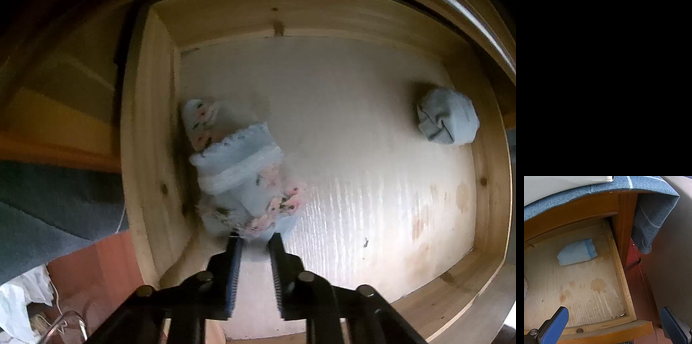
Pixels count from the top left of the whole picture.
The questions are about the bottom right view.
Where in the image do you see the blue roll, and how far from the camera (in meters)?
(577, 255), 0.260 meters

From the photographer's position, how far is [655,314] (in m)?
0.43

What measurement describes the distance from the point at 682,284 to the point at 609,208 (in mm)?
201

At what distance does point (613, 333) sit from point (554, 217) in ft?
0.58

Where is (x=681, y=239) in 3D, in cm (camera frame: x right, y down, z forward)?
(13.7, -4.4, 18.0)

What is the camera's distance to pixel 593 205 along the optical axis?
154 millimetres

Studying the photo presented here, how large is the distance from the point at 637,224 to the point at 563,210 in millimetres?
125

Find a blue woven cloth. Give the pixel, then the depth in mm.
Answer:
(639, 181), 86 mm

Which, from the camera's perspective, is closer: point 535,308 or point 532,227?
point 532,227

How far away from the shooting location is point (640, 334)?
10.3cm

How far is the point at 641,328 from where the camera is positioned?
0.346ft

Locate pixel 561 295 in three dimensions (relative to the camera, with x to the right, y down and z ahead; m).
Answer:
(-0.114, 0.083, 0.251)

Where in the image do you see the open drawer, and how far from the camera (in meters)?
(620, 268), 0.205 meters

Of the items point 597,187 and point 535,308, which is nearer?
point 597,187

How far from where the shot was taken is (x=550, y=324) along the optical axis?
7.3 cm

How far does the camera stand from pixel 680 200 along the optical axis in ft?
0.50

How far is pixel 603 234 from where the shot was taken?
325 millimetres

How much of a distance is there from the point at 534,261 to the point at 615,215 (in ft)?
0.90

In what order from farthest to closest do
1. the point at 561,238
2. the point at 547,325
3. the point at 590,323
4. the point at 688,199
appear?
the point at 561,238, the point at 590,323, the point at 688,199, the point at 547,325

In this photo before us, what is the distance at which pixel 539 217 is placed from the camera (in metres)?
0.14
